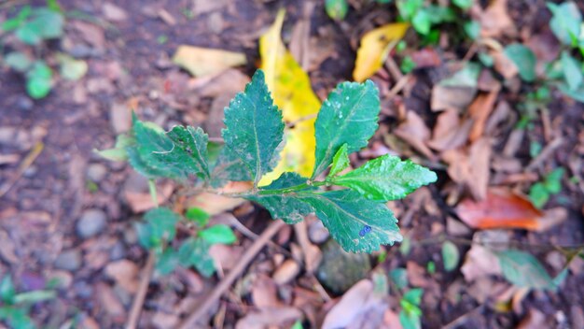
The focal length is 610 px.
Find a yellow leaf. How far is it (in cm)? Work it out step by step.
Position in the image: (289, 104)
Opposite edges: (278, 12), (302, 175)
Size in pixels = √((302 − 278)² + (175 − 12)²) = 165 px
Physical size ≈ 9.7 cm
Distance from the camera = focal length × physical size / size in pixels = 610 × 9.7 / 165 = 35.9 cm
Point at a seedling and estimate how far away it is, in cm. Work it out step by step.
Position in the image: (261, 157)
Opposite edges: (104, 151), (435, 179)
Size in pixels = √((435 − 104)² + (179 − 151)²) = 332 px
Physical size ≈ 12.8 cm
Distance from the camera = focal length × physical size / size in pixels = 610 × 12.8 / 332 = 23.5 cm
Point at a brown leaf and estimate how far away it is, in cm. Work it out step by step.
Position in the image: (500, 211)
Opposite edges: (456, 208), (542, 214)
Size in pixels = √((542 − 456)² + (214 − 208)²) = 86 px
Physical size ≈ 5.2 cm
Distance from the camera = focal length × physical size / size in pixels = 610 × 5.2 / 86 = 36.9 cm
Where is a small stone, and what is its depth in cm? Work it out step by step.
Position in the image: (341, 267)
Opposite edges: (318, 267), (370, 267)
Size in pixels = 370 − 318 = 52 px
Physical size ≈ 2.9 cm
Distance from the camera = focal length × physical size / size in pixels = 610 × 2.9 / 52 = 34.0 cm
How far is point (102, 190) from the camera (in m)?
0.351
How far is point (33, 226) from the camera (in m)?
0.342
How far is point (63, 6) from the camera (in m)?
0.391
